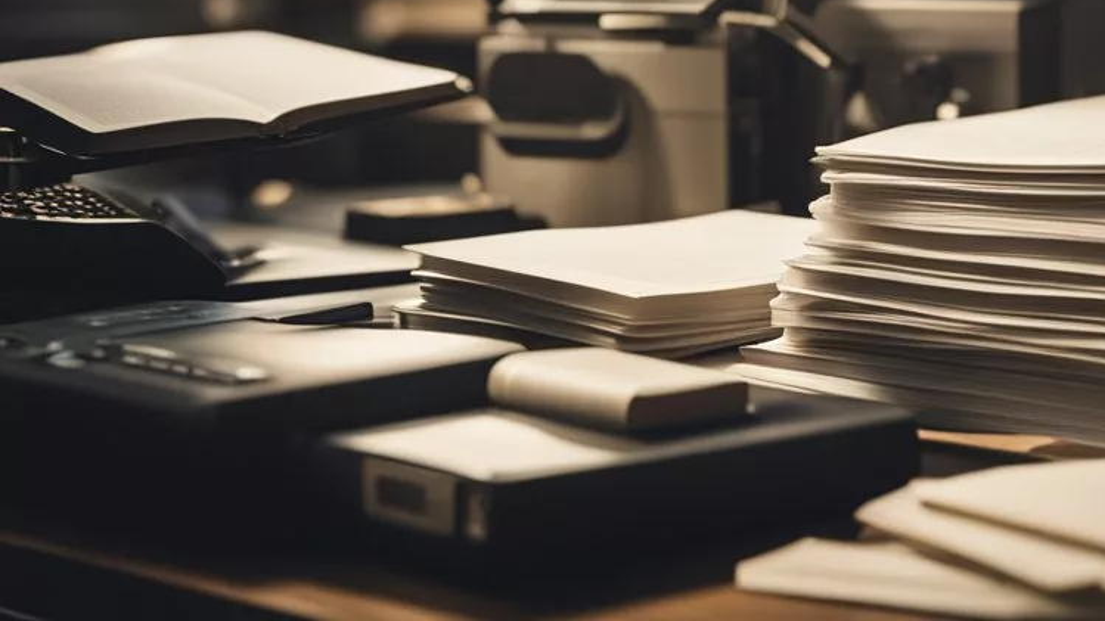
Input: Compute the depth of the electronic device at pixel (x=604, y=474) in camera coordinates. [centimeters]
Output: 126.4cm
